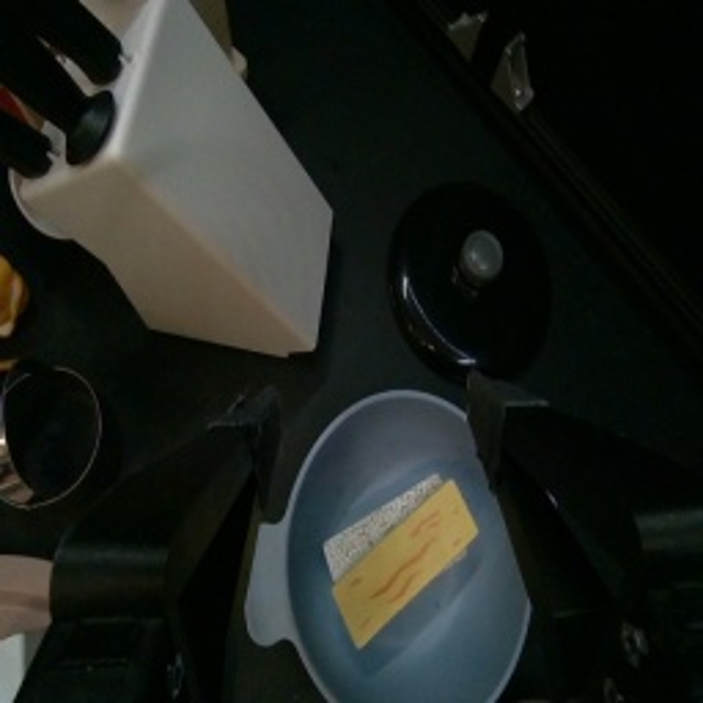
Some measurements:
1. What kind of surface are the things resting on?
A dark, flat surface
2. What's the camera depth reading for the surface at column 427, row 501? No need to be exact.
224 mm
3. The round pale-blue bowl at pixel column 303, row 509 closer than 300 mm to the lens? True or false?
true
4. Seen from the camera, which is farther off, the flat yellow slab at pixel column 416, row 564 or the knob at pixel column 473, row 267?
the knob
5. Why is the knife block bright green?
It isn't green; it's white.
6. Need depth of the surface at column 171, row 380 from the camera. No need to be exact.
272 mm
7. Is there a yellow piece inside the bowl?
Yes, a flat yellow piece is lying in the bowl.
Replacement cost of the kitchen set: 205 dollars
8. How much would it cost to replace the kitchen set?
205 dollars
